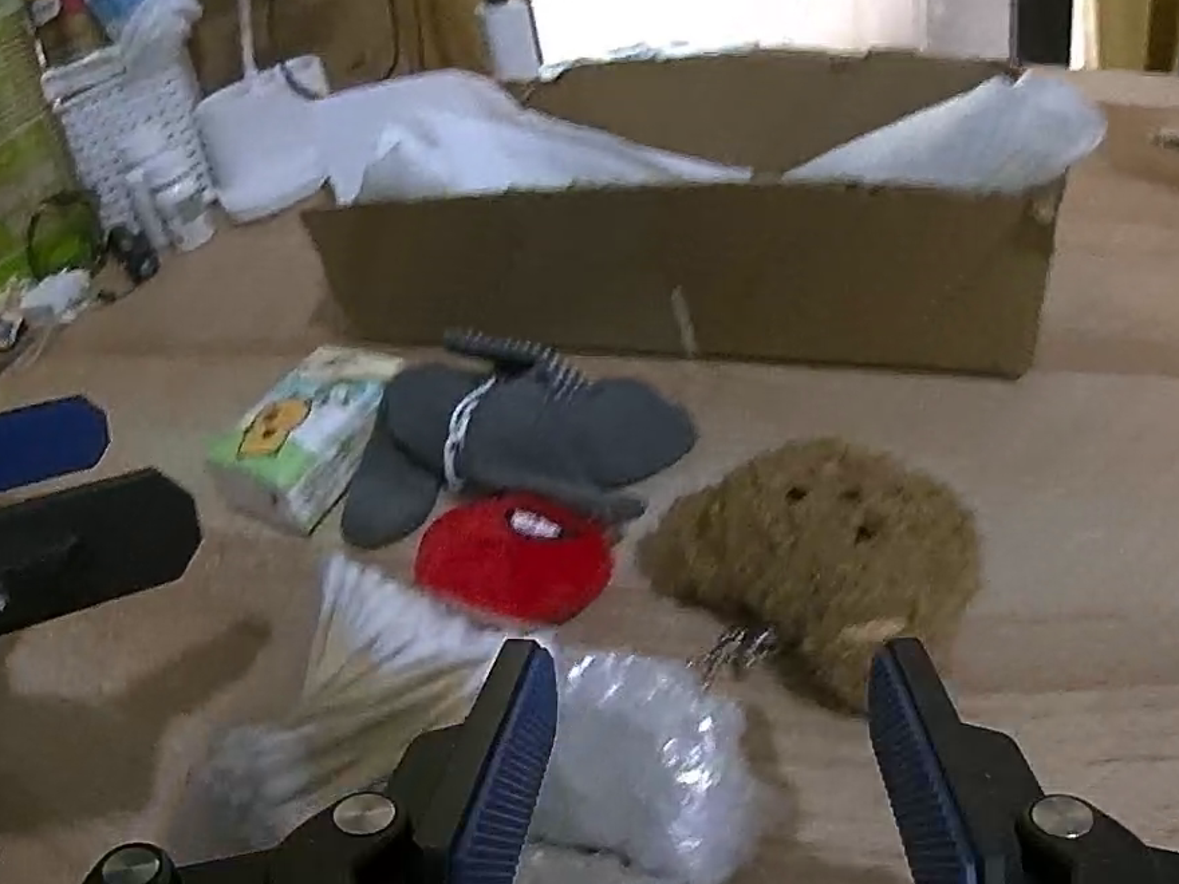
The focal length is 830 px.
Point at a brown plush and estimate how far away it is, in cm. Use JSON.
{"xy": [817, 531], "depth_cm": 17.6}
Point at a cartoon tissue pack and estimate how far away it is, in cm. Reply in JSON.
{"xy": [302, 430], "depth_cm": 23.7}
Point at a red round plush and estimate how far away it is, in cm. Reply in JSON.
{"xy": [516, 557], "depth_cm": 18.0}
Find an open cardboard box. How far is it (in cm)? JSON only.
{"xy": [697, 276], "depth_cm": 24.9}
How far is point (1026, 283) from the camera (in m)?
0.221
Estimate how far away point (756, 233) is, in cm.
23.0
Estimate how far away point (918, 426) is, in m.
0.240
